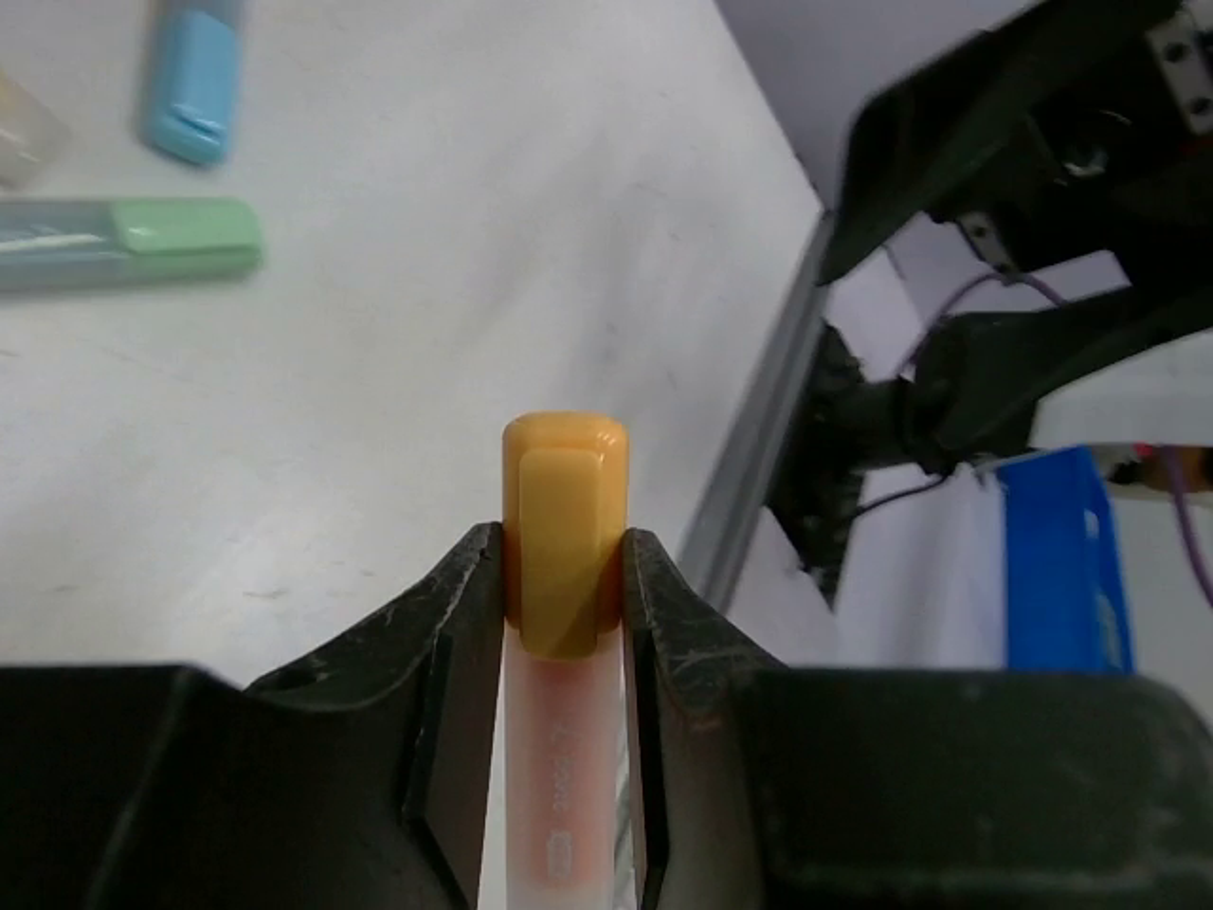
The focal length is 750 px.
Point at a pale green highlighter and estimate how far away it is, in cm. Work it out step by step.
Location: (127, 241)
Edges: (127, 201), (131, 282)
Apparent size = sqrt((131 - 127)**2 + (282 - 201)**2) = 81 px
Actual size ~ 2.4 cm
Depth = focal length * actual size / apparent size = 750 * 2.4 / 81 = 22.2 cm
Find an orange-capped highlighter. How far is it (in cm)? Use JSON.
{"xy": [565, 459], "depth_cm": 13.5}
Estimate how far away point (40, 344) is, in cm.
20.0
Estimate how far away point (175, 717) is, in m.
0.040
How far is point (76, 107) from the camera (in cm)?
21.8
